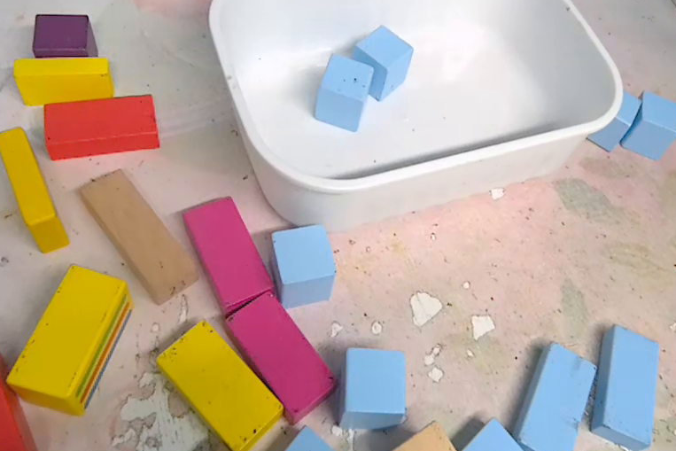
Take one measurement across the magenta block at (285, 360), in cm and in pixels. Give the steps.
True size ≈ 6.0 cm
Opposite edges: (246, 305), (317, 405)
Size in pixels = √((317 − 246)² + (405 − 305)²) = 123 px
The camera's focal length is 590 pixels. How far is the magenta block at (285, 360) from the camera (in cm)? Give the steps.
Depth = focal length × true size / size in pixels = 590 × 6.0 / 123 = 28.8 cm
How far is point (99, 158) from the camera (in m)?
0.35
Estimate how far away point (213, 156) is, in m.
0.36
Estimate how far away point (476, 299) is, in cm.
35.4
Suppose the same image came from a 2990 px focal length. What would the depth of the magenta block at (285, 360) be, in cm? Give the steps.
Depth = focal length × true size / size in pixels = 2990 × 6.0 / 123 = 145.9 cm
